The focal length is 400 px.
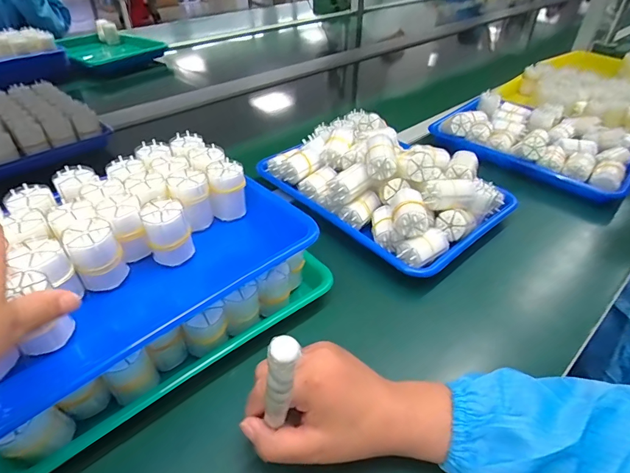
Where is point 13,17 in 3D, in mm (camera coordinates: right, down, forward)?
(-967, -700, 1278)

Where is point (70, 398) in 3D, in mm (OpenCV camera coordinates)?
(-195, 130, 319)

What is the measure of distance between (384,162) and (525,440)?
0.337 m

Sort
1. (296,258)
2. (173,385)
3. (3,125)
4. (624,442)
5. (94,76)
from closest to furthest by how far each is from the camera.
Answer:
(624,442), (173,385), (296,258), (3,125), (94,76)

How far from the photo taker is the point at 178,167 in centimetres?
42.7

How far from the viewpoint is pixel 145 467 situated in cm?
38.3

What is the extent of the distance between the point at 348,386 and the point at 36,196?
1.108 feet

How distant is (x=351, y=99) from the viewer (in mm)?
2233

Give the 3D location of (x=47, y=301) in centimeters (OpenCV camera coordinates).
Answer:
(-15.8, 3.8, 23.6)

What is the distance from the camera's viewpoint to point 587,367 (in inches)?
27.92

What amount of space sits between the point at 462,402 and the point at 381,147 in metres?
0.324

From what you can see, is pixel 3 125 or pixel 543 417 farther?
pixel 3 125

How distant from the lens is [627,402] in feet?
0.953

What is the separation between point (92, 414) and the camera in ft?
1.113

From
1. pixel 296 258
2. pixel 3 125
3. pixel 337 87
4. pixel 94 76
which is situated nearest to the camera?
pixel 296 258

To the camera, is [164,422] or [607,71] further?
[607,71]

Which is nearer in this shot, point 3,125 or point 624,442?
point 624,442

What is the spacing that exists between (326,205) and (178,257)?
9.09 inches

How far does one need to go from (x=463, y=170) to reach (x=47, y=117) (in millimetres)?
684

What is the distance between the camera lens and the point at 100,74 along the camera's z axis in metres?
1.133

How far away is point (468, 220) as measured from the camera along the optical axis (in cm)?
49.5

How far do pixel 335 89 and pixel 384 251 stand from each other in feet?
6.424

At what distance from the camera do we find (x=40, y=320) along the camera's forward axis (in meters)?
0.227
